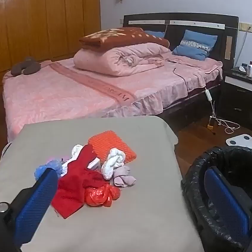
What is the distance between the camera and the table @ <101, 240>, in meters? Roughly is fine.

0.30 m

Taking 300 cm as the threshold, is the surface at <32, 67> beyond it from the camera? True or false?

False

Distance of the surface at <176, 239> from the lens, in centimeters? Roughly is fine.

29 cm

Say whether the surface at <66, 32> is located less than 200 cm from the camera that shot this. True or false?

False

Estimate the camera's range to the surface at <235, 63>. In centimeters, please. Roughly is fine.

160 cm

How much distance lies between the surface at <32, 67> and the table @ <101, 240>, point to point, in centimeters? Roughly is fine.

188 cm

